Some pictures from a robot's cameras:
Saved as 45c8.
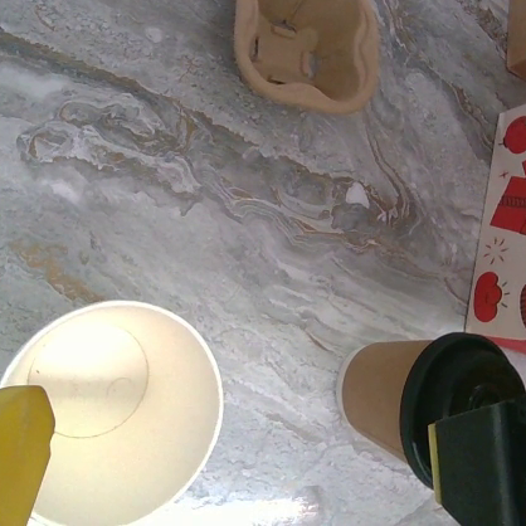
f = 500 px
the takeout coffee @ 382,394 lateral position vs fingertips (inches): right by 2.1
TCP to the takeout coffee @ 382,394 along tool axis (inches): 6.1
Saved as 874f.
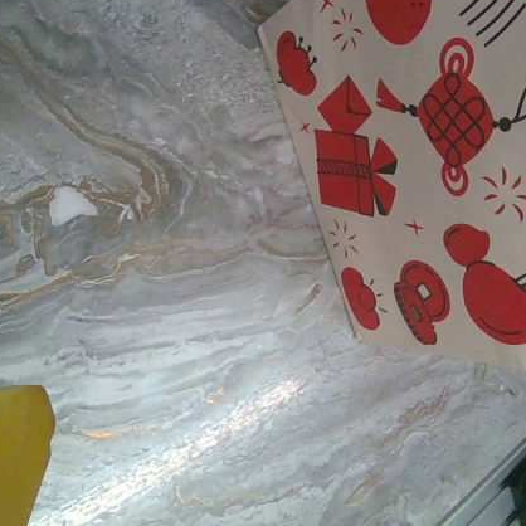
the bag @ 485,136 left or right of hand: right
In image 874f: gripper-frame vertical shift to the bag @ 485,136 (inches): up by 0.7
